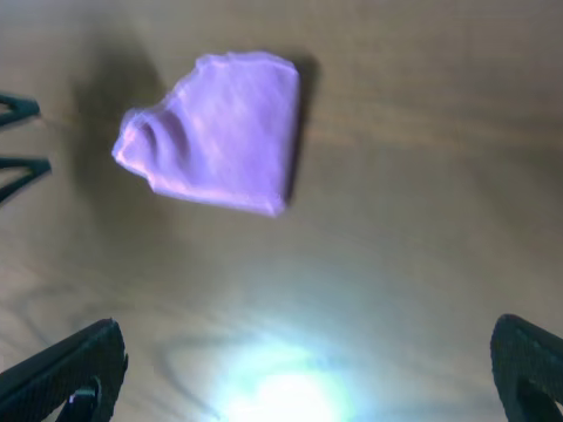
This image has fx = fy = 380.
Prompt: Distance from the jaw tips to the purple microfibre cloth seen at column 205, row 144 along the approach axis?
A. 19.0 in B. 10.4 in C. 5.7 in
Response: B. 10.4 in

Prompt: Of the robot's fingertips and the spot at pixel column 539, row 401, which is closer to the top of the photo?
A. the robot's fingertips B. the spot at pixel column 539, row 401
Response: A. the robot's fingertips

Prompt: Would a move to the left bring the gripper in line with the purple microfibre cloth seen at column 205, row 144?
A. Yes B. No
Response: A. Yes

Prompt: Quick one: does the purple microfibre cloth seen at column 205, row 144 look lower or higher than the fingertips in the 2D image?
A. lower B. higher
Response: B. higher

